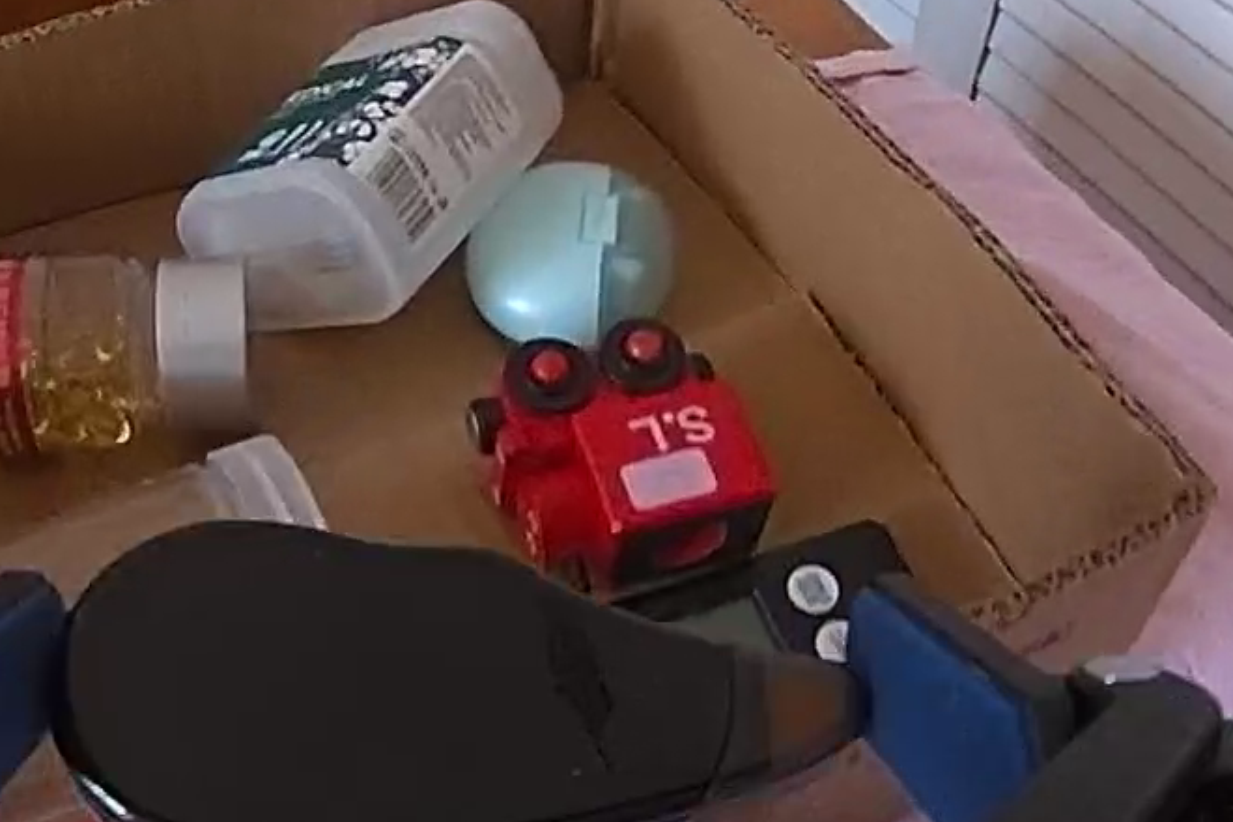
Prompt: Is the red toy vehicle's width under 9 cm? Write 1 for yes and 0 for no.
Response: 1

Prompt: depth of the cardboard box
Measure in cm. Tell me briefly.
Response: 31.1 cm from the camera.

